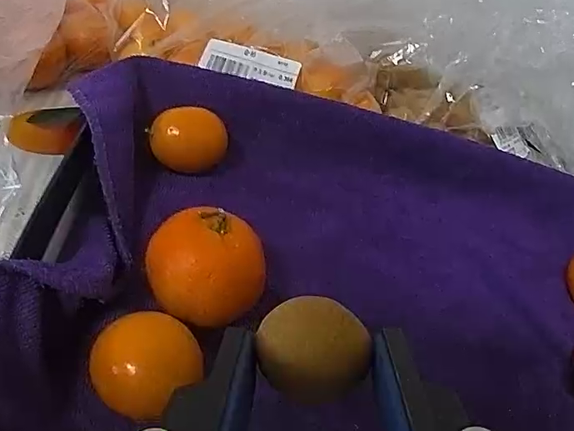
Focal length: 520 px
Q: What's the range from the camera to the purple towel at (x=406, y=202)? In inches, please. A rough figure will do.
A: approx. 11 inches
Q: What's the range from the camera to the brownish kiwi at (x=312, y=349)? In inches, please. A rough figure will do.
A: approx. 4 inches
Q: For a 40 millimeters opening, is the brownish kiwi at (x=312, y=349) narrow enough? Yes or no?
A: yes
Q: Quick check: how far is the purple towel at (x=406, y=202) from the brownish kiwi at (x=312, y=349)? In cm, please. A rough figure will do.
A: approx. 17 centimeters
